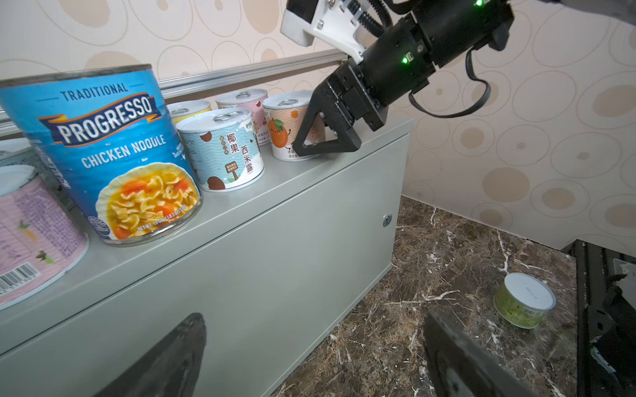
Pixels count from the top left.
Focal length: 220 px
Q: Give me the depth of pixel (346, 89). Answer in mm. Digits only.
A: 206
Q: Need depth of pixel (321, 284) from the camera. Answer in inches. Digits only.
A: 14
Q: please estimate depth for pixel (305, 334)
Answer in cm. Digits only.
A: 39
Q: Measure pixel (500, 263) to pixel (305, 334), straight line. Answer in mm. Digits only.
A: 501
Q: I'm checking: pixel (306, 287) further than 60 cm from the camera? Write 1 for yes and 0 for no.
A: 0
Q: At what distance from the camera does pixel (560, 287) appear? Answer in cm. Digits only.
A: 48
